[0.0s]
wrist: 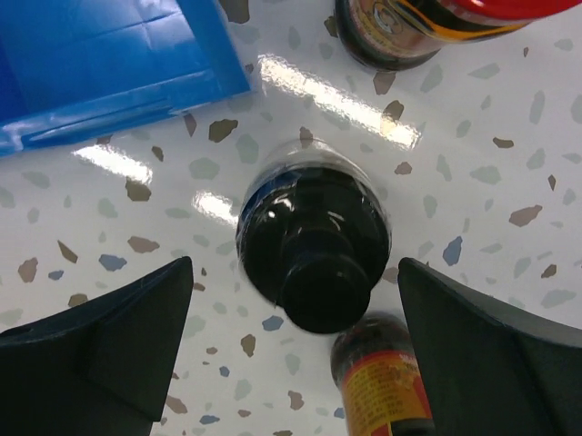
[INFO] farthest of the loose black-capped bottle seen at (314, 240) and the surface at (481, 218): surface at (481, 218)
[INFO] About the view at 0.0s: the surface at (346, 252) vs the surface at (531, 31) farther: surface at (531, 31)
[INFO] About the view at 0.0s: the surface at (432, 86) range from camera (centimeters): 22
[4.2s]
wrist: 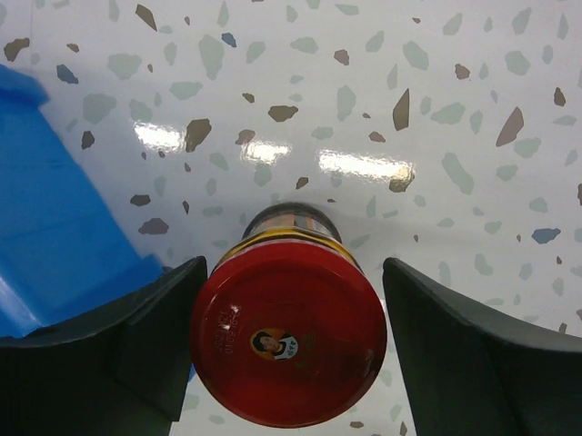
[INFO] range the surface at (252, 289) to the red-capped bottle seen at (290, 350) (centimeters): 2
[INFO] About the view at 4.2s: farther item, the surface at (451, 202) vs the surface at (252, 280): surface at (451, 202)
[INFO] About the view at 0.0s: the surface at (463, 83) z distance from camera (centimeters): 22
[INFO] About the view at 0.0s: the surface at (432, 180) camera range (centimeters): 23
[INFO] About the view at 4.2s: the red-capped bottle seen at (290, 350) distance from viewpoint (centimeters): 11
